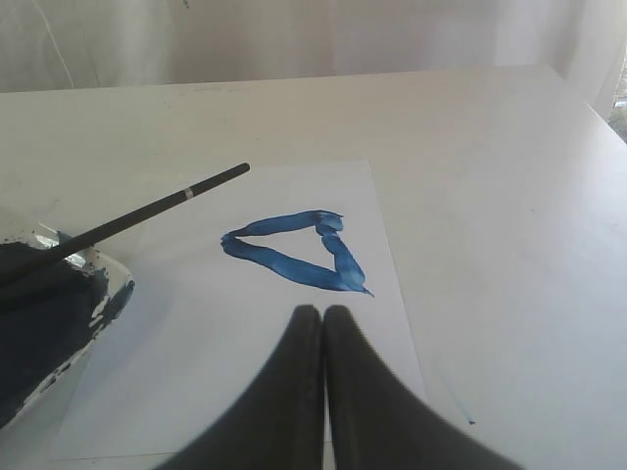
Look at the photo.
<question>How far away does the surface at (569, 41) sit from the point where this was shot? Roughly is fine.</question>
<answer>Around 71 centimetres.</answer>
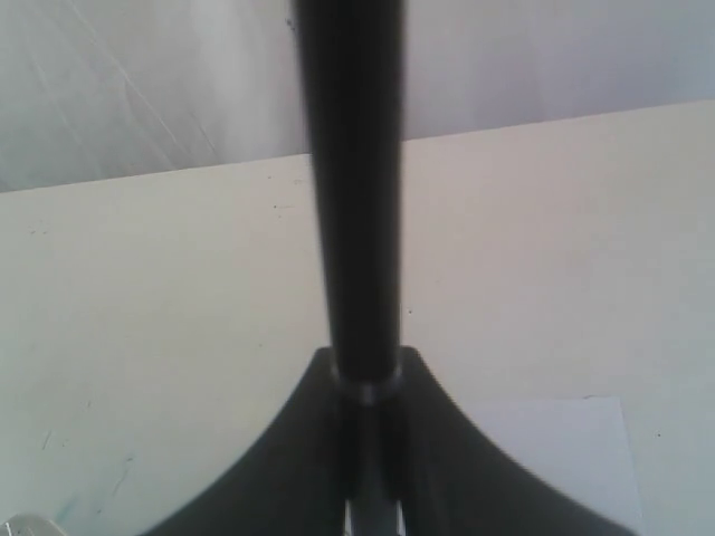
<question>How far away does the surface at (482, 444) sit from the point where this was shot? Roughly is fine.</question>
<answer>Around 8 centimetres.</answer>
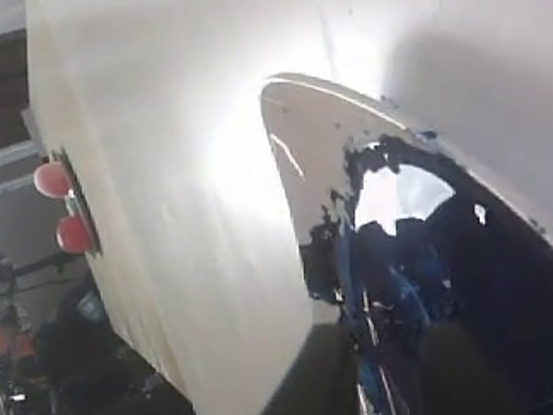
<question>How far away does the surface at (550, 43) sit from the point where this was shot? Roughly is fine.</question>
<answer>Around 19 centimetres.</answer>
